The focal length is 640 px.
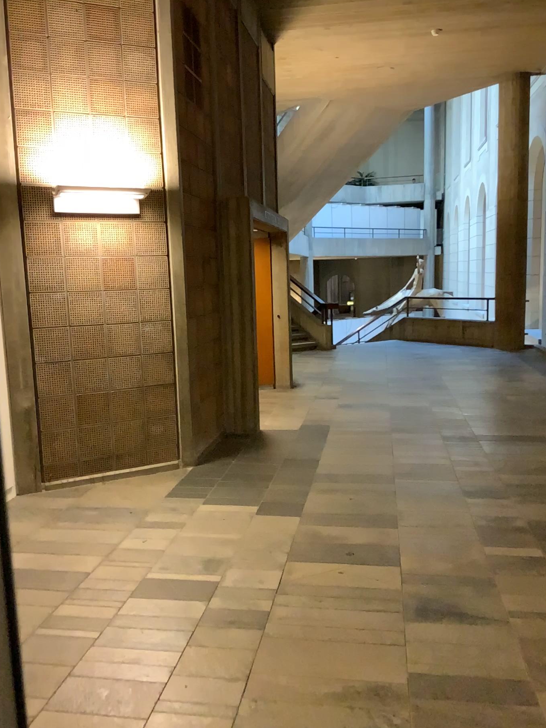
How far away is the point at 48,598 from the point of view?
10.4 feet

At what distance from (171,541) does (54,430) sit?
152cm

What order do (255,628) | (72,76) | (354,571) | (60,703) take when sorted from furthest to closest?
(72,76) > (354,571) > (255,628) > (60,703)

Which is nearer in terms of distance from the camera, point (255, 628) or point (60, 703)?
point (60, 703)

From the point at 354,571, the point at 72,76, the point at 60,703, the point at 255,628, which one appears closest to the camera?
the point at 60,703

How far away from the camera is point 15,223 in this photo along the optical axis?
173 inches

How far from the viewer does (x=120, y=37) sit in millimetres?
4601

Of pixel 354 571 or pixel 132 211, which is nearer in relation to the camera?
pixel 354 571

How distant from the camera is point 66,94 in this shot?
4.47 metres

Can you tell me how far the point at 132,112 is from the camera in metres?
4.71

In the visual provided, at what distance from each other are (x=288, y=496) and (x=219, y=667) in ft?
6.33

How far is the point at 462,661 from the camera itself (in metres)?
2.53

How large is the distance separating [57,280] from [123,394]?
0.98m

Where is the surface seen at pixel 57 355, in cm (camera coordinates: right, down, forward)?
(-157, -6, 466)

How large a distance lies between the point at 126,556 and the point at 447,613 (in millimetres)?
1743

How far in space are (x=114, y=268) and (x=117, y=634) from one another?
2.78 m

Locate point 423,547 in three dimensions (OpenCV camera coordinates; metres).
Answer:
(0.83, 1.01, 3.54)

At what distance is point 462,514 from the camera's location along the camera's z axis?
157 inches

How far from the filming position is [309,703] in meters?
2.32

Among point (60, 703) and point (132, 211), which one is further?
point (132, 211)

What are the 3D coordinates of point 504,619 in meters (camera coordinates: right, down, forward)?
(1.02, 1.12, 2.82)

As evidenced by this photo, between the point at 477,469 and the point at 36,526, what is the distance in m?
3.11

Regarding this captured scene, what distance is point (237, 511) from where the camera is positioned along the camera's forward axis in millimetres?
4182
